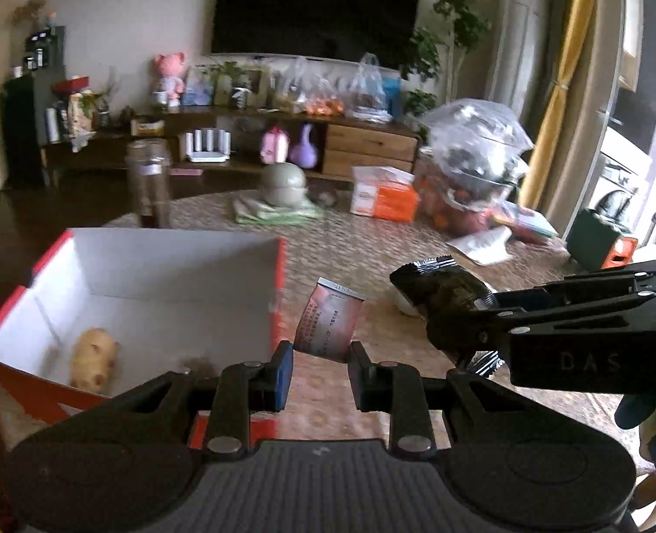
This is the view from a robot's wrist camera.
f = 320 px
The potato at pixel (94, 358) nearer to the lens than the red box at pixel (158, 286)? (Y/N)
Y
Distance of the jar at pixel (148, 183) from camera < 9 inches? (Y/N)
N
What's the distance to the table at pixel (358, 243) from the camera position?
around 23.0 inches
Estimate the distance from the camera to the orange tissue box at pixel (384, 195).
around 25.5 inches
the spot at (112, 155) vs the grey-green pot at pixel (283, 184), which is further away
the spot at (112, 155)
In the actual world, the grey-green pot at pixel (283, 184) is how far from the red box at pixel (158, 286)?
around 12.7 inches
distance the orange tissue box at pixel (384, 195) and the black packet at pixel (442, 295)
around 20.1 inches
